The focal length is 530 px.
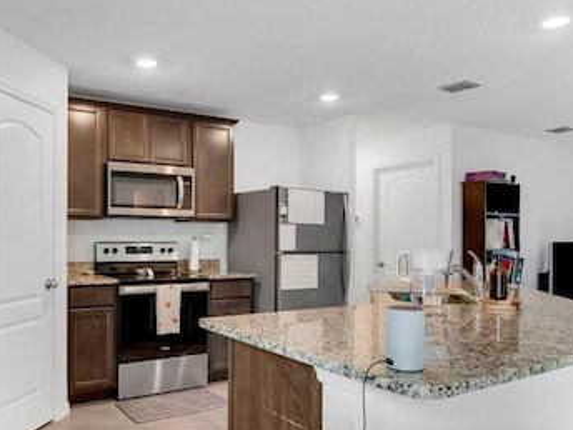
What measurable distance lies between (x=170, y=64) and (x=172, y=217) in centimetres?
139

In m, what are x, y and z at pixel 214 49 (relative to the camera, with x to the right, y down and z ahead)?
(-0.46, -1.02, 3.28)

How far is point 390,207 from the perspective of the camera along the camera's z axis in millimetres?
6117

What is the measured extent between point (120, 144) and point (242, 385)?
2.63 m

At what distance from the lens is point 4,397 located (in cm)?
281

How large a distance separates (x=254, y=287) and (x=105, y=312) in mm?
1381

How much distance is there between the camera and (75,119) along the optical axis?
152 inches

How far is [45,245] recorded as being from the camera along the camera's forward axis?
126 inches

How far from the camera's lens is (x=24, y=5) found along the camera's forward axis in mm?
2554

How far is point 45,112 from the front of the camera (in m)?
3.23

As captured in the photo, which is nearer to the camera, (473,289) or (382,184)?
(473,289)

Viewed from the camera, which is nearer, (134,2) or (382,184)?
(134,2)

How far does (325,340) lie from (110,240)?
10.0 feet

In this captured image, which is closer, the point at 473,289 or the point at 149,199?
the point at 473,289

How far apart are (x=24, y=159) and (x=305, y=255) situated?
2.50 metres

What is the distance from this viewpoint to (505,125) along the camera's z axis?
5.78 metres

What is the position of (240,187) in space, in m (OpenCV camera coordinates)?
(-0.47, -0.27, 5.25)

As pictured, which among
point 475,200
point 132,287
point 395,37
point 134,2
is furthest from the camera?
point 475,200

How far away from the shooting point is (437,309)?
2.48m

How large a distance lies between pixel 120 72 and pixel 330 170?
2380 millimetres

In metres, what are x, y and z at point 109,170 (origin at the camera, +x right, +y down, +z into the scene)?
(-1.39, -0.35, 4.01)

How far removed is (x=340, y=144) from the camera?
17.1ft

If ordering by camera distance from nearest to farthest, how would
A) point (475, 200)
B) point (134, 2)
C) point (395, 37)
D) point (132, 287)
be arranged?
point (134, 2), point (395, 37), point (132, 287), point (475, 200)
